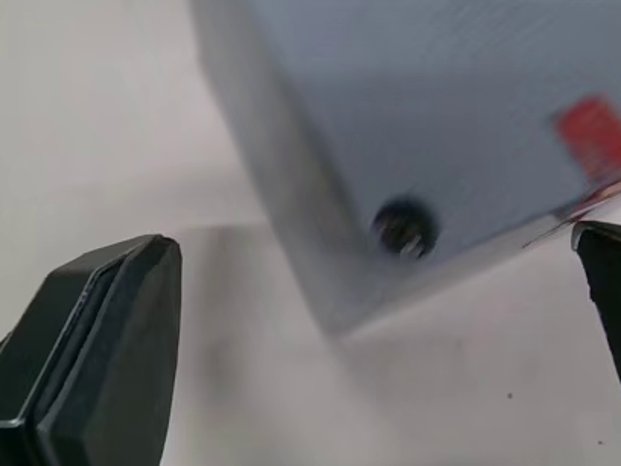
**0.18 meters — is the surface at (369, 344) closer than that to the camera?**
Yes

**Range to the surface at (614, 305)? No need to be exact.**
I'd say 0.09 meters.

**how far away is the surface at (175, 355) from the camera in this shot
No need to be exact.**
About 0.09 meters.

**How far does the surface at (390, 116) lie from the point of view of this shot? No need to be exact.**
That's 0.08 meters.

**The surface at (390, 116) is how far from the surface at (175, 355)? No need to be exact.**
They're about 0.05 meters apart.

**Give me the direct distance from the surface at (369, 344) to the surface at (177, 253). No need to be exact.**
I get 0.05 meters.

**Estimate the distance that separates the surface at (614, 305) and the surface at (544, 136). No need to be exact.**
roughly 0.03 meters

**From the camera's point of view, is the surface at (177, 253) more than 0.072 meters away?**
Yes

